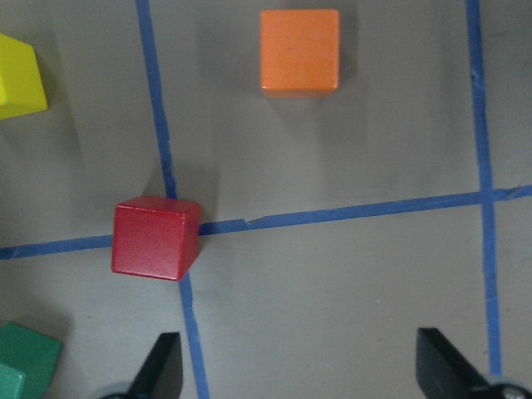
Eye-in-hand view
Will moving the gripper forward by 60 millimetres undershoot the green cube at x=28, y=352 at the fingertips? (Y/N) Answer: Y
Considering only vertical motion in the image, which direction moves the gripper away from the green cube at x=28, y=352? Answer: up
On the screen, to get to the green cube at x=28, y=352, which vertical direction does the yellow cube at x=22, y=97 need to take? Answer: down
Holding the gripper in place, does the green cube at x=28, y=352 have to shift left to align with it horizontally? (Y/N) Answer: N
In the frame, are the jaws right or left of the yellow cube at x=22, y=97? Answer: right
